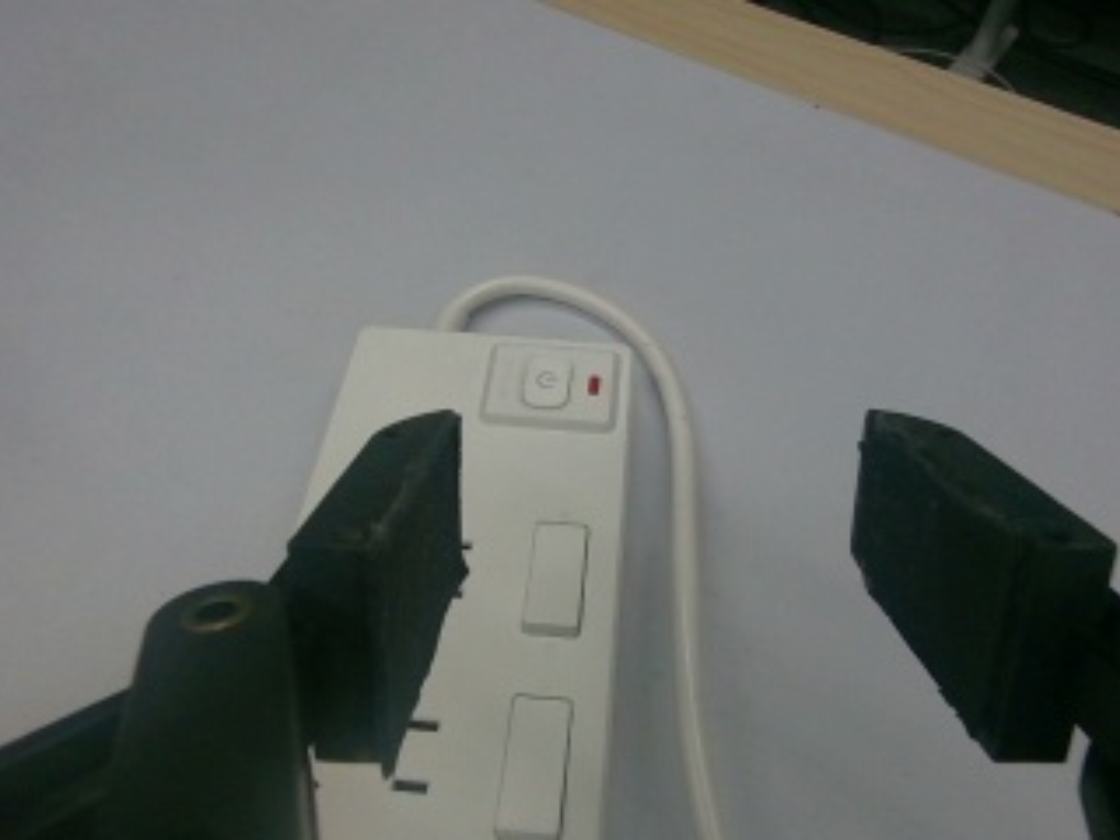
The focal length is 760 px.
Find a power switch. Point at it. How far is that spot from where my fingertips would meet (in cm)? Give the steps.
Where the fingertips would meet: at (650, 463), depth ≈ 11.2 cm
Power switch: at (533, 789), depth ≈ 16.3 cm
Forward = object depth - fingertip depth = 16.3 - 11.2 = 5.1 cm
Right of the fingertips ≈ -2.1 cm
Down from the fingertips ≈ 7.3 cm
Total distance = √(forward² + right² + down²) = √(5.1² + (-2.1)² + 7.3²) = 9.1 cm
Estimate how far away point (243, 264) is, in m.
0.28
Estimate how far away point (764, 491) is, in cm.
23.1
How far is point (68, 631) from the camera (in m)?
0.21
